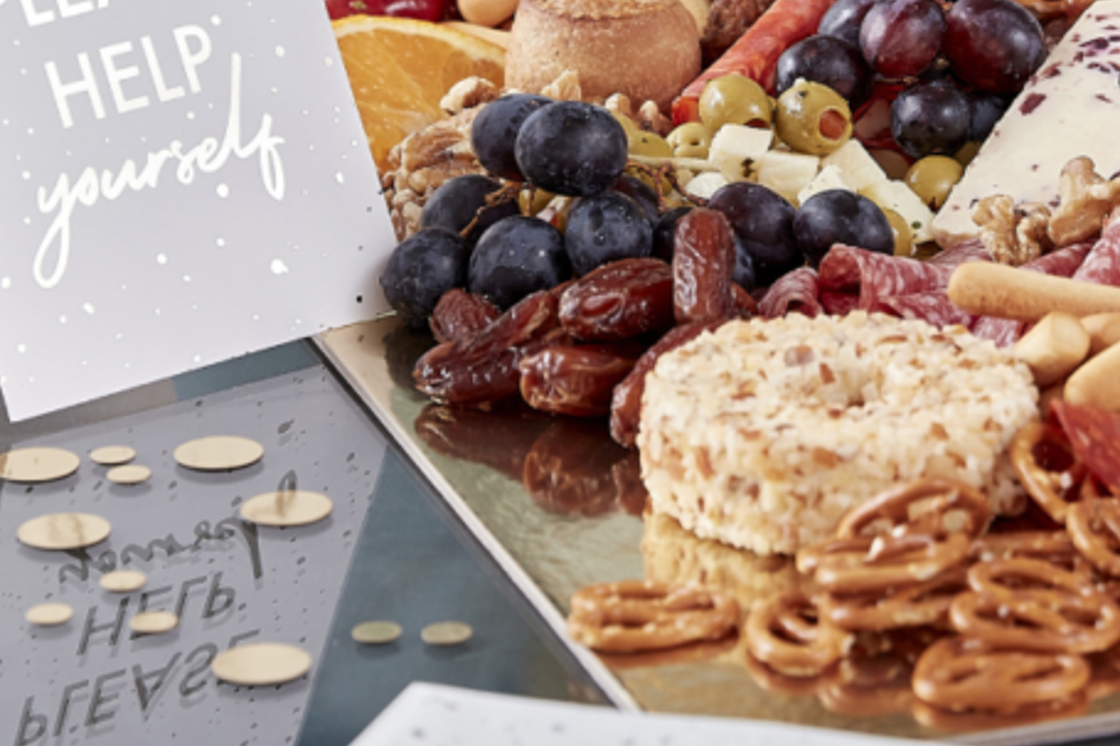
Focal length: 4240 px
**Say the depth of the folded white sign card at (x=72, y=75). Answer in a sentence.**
In this image, the depth of the folded white sign card at (x=72, y=75) is roughly 99.8 centimetres.

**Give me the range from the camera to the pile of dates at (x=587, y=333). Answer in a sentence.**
The distance between the camera and the pile of dates at (x=587, y=333) comes out to 97.2 centimetres.

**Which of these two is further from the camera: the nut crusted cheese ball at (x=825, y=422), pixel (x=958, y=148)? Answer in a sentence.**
Of the nut crusted cheese ball at (x=825, y=422) and pixel (x=958, y=148), the camera is farther from pixel (x=958, y=148).

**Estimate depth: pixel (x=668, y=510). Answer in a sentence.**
The distance between the camera and pixel (x=668, y=510) comes out to 91.9 centimetres.

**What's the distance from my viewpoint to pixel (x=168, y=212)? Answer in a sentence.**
The camera is separated from pixel (x=168, y=212) by 100.4 centimetres.

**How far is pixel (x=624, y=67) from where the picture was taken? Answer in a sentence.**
The picture puts pixel (x=624, y=67) at a depth of 107.8 centimetres.

